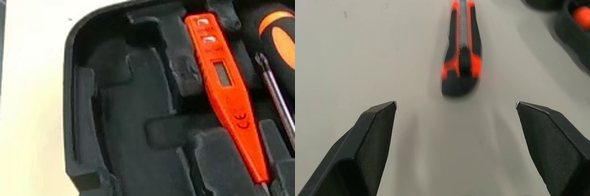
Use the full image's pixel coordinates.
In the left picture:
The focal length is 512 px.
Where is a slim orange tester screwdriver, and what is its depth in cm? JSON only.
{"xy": [223, 82], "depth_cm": 24.8}
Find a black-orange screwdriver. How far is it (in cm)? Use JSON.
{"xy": [285, 50], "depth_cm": 25.5}
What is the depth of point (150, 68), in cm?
28.0
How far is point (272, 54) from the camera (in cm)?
25.8
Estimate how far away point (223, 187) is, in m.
0.209
